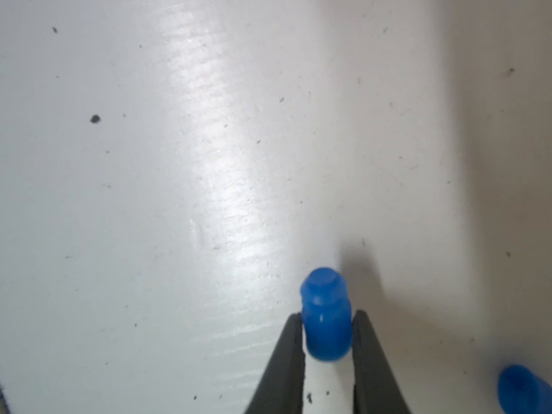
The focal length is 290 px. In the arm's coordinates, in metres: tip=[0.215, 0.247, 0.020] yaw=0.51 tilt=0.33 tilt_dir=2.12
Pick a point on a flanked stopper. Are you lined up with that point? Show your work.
Flanked stopper: pixel (325, 293)
Where the gripper would land: (322, 331)
Error right in the image ≈ 0.001 m
Error up in the image ≈ 0.016 m
Image right, in the arm's axes = (cos(yaw), sin(yaw)) = (cos(0.51), sin(0.51)) = (0.873, 0.488)
Image up, in the arm's axes = (-sin(yaw), cos(yaw)) = (-0.488, 0.873)
Move = error right · image right + error up · image up = 0.001 · (0.873, 0.488) + 0.016 · (-0.488, 0.873) = (-0.007, 0.014) m
Goal = tip + move = (0.215, 0.247) + (-0.007, 0.014) = (0.208, 0.261) m
Distance to move = √((-0.007)² + 0.014²) = 0.016 m
Lined up (within 0.02 m)? 0.016 < 0.02, so yes
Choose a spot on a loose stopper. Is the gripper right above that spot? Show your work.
Loose stopper: pixel (534, 399)
Where the gripper would land: (322, 331)
Error right in the image ≈ 0.070 m
Error up in the image ≈ -0.021 m
Image right, in the arm's axes = (cos(yaw), sin(yaw)) = (cos(0.51), sin(0.51)) = (0.873, 0.488)
Image up, in the arm's axes = (-sin(yaw), cos(yaw)) = (-0.488, 0.873)
Move = error right · image right + error up · image up = 0.070 · (0.873, 0.488) + (-0.021) · (-0.488, 0.873) = (0.071, 0.016) m
Goal = tip + move = (0.215, 0.247) + (0.071, 0.016) = (0.286, 0.263) m
Distance to move = √(0.071² + 0.016²) = 0.073 m
Lined up (within 0.02 m)? 0.073 ≥ 0.02, so no
